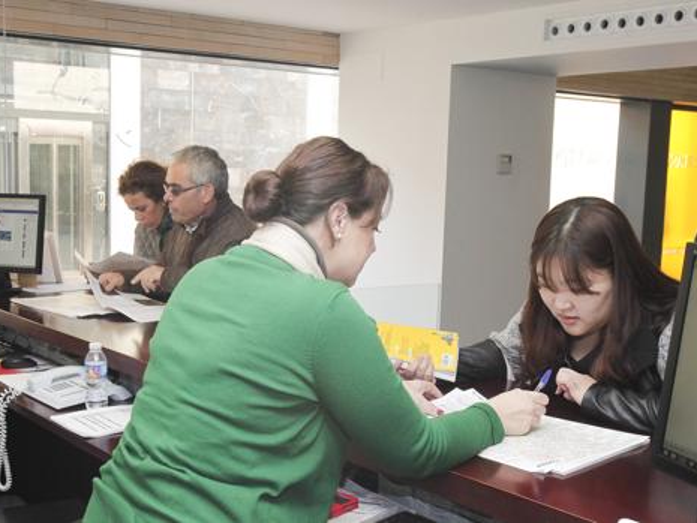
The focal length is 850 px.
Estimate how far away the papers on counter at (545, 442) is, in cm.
147.2
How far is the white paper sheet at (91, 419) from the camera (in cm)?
218.8
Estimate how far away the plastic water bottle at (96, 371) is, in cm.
232.6
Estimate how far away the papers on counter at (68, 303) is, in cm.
308.2
